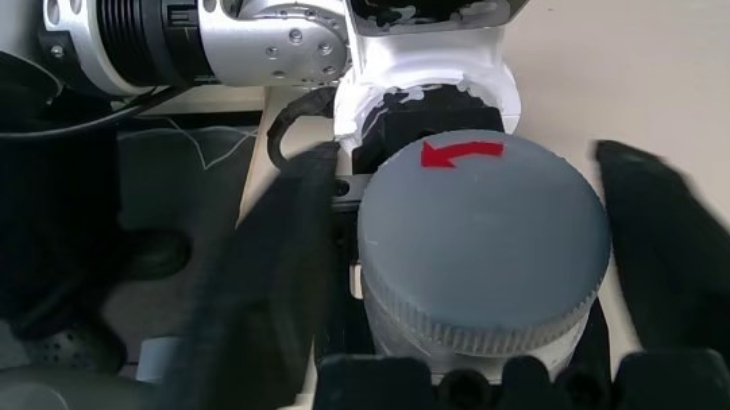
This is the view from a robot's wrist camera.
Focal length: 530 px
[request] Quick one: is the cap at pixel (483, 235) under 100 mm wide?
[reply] Yep
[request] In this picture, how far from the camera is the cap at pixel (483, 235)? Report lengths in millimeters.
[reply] Approximately 110 mm.
